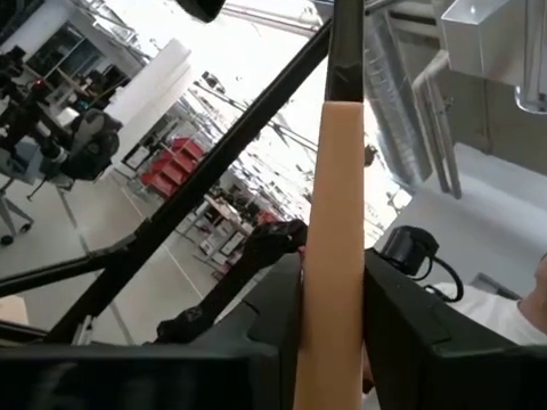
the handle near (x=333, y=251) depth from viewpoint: 0.09 m
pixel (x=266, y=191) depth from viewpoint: 4.92 m
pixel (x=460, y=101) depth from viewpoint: 3.04 m
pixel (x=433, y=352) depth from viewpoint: 0.06 m
